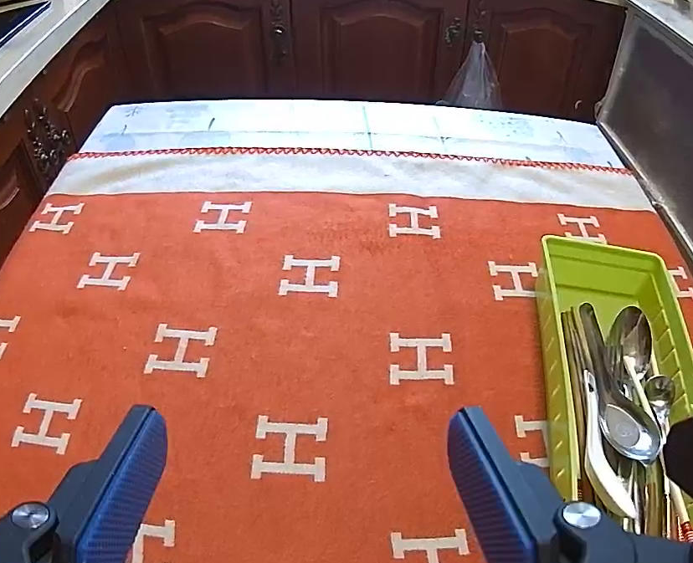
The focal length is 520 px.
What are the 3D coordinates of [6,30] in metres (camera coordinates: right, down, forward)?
(-0.526, -0.396, 0.608)

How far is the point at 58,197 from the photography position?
478 mm

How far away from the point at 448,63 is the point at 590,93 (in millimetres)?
384

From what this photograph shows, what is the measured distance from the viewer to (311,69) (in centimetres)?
102.4

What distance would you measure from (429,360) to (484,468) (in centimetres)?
27.5

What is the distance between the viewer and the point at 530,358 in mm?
372

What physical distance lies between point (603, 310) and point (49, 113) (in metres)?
0.755

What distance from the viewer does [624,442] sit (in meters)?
0.300

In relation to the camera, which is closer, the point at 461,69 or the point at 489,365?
the point at 489,365

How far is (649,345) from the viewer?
1.166 ft

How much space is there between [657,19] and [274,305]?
952mm

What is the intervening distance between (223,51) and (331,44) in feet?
0.740

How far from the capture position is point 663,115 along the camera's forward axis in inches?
34.13

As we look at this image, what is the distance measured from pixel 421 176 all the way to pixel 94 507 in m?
0.480

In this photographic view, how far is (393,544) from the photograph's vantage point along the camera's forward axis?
0.909 feet

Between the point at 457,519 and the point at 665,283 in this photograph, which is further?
the point at 665,283

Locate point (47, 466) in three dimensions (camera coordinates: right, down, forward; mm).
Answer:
(-199, 126, 289)

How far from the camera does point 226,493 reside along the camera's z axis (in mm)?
293

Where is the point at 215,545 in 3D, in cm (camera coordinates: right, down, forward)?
(-7.5, 15.7, 26.9)

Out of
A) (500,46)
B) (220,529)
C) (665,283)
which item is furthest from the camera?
(500,46)

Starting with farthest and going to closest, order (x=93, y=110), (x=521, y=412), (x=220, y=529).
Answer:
(x=93, y=110), (x=521, y=412), (x=220, y=529)

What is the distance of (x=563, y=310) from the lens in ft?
1.316

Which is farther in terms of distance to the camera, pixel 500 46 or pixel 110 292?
pixel 500 46
